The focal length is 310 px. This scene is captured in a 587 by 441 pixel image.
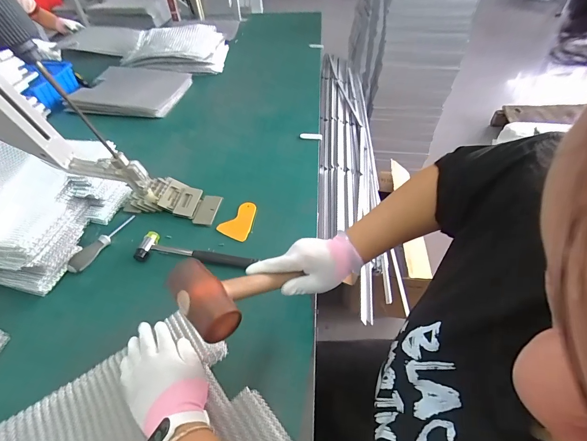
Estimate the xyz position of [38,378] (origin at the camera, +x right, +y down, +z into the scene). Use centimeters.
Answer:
(-40.3, 25.0, 48.8)

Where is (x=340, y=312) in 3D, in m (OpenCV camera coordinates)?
(0.179, 0.354, 1.189)

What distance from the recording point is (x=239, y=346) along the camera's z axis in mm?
535

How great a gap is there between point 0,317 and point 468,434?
2.227 ft

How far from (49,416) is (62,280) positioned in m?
0.236

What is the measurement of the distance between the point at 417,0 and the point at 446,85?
0.368 metres

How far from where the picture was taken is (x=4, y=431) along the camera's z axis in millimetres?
403

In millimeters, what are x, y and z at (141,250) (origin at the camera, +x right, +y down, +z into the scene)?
(-289, 57, 588)

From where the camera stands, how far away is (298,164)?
2.683ft

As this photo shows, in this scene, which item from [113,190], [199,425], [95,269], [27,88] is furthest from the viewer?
[27,88]

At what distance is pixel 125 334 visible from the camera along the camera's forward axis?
0.553 metres

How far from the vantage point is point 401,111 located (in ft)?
4.932

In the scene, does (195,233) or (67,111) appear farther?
(67,111)

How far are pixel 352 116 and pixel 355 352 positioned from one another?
0.836 metres

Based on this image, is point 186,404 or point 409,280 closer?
point 186,404

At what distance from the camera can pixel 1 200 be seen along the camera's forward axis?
1.896ft

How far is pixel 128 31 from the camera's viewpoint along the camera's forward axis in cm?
137.1

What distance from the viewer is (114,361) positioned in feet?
1.532

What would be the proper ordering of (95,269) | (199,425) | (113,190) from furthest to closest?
(113,190) → (95,269) → (199,425)

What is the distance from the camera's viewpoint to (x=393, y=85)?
1399mm

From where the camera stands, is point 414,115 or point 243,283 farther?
point 414,115

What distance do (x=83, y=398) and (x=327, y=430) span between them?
17.18 inches

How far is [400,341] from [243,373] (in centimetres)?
30.3
